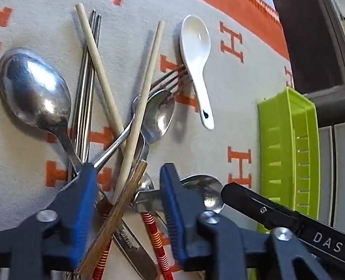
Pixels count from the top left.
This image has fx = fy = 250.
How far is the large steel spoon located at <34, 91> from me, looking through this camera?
12.5 cm.
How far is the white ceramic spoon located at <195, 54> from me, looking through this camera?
22.5 cm.
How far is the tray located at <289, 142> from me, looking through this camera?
25.8 cm.
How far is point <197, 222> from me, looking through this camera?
8.3 cm.
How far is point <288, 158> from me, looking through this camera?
25.7 cm.
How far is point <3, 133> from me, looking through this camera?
12.2 cm.
